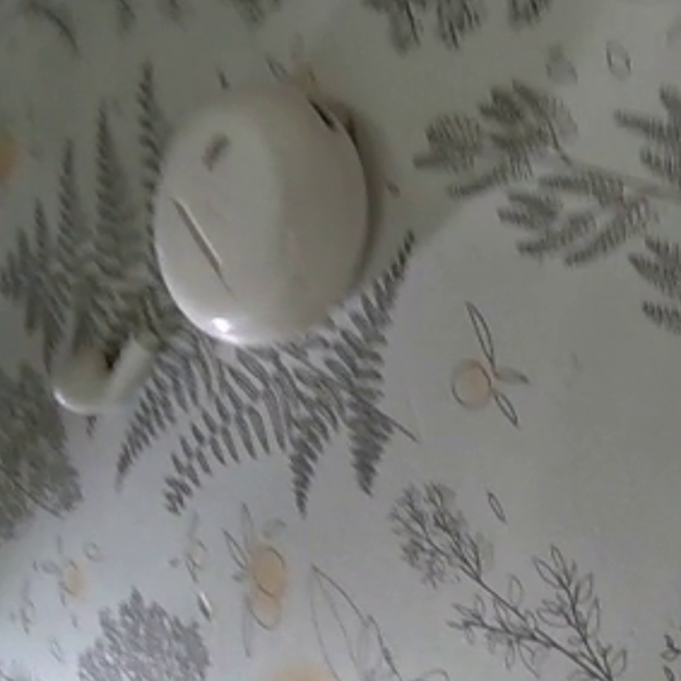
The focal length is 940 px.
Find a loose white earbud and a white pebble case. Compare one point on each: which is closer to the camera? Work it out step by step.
Loose white earbud: at (97, 374), depth ≈ 22.7 cm
White pebble case: at (263, 217), depth ≈ 16.7 cm
Comparison: 16.7 < 22.7
Closer to the camera: white pebble case
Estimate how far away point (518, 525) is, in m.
0.160
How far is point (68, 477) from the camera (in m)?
0.249
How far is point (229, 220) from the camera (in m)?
0.172
